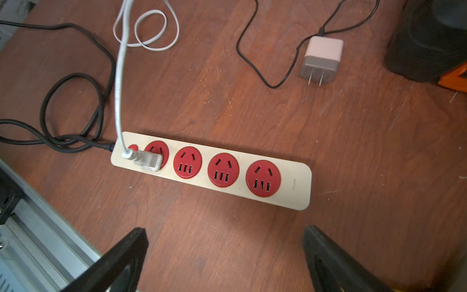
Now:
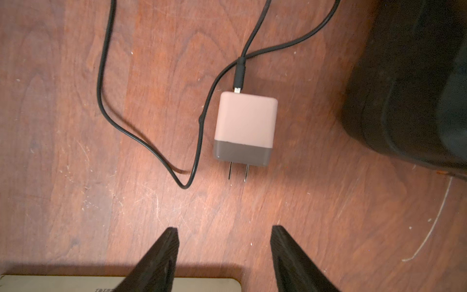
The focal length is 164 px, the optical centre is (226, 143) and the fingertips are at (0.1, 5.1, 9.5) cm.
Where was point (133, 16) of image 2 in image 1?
[263, 17]
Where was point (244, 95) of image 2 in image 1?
[324, 37]
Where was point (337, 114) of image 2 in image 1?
[382, 63]
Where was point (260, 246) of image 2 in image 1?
[324, 144]
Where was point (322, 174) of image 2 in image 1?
[373, 99]
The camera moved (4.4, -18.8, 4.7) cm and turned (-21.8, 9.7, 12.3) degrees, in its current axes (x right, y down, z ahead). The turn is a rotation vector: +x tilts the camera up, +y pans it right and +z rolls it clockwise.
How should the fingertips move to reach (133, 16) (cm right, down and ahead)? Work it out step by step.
Match in image 1: (263, 17)
Lens distortion: small, but non-square pixels can throw off triangulation
Depth ≈ 13.0 cm
Right of the camera ≈ -7.4 cm
Down from the camera ≈ -9.4 cm
From the fingertips = (right, down, depth) - fingertips = (-7.4, -9.4, 13.0) - (0.1, 5.1, 9.5) = (-7.5, -14.5, 3.5) cm
Between the fingers? no
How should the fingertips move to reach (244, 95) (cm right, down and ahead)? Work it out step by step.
Match in image 1: (324, 37)
Lens distortion: small
Corrected for the turn = (324, 37) rotated by (21.8, -9.7, -12.3) degrees = (283, -96)
Parallax in y = -96 - 95 = -191 px
Pixels from centre = -96 - 143 = -239 px
Depth = (focal length × move down - pixels from centre × move ahead) / parallax = (164 × (-18.8) - (-239) × 4.7) / (-191) = (-3083.2 - (-1123.3)) / (-191) = -1959.9 / (-191) = 10.3 cm
Right of the camera ≈ 1.2 cm
Down from the camera ≈ -2.8 cm
From the fingertips = (right, down, depth) - fingertips = (1.2, -2.8, 10.3) - (0.1, 5.1, 9.5) = (1.1, -7.9, 0.8) cm
Between the fingers? no
